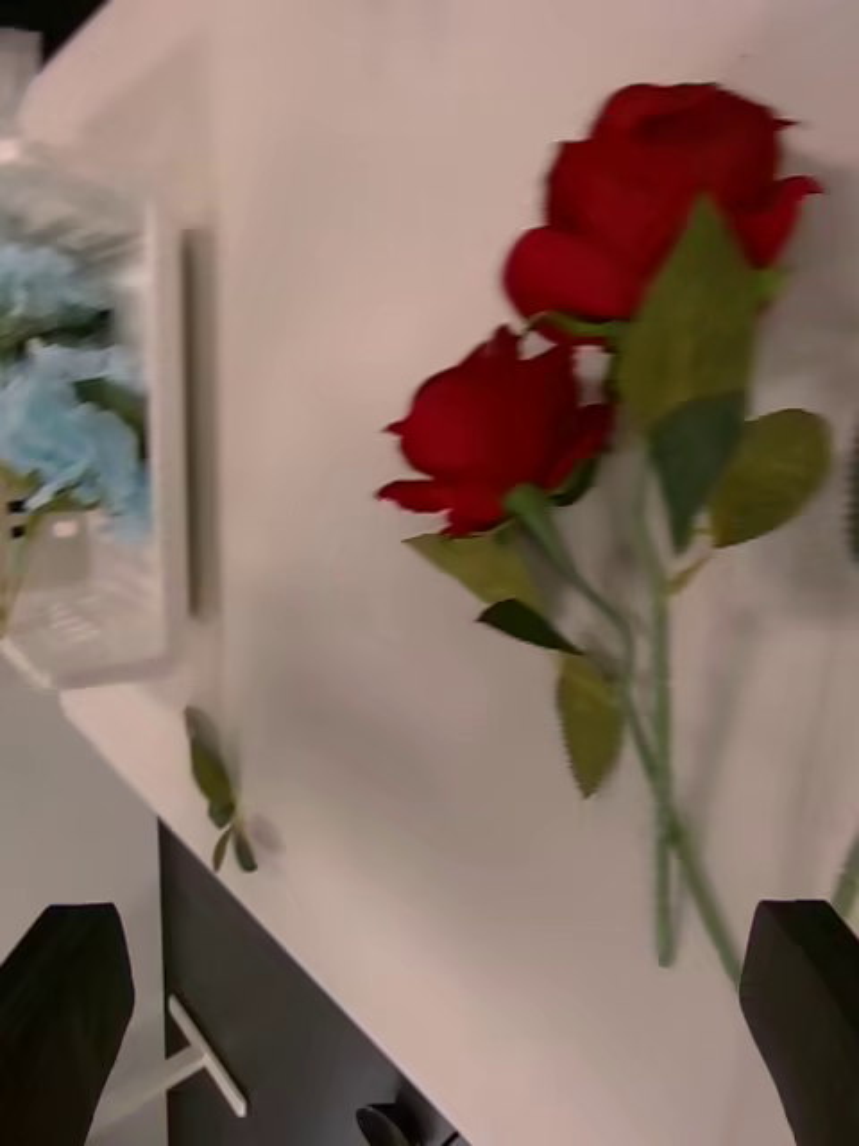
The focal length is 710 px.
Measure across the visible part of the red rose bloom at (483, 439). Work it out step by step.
Physical span ≈ 8.5 cm
Endpoints: (401, 504), (572, 371)
Span in the image = √((572 - 401)² + (504 - 371)²) = 217 px
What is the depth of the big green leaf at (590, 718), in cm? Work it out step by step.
Physical span ≈ 5.6 cm
Endpoints: (579, 657), (602, 782)
Span in the image = √((602 - 579)² + (782 - 657)²) = 127 px
Depth = focal length × physical span / span in the image = 710 × 5.6 / 127 = 31.3 cm
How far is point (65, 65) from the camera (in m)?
0.67
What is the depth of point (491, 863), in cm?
36.1
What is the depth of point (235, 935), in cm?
235.8
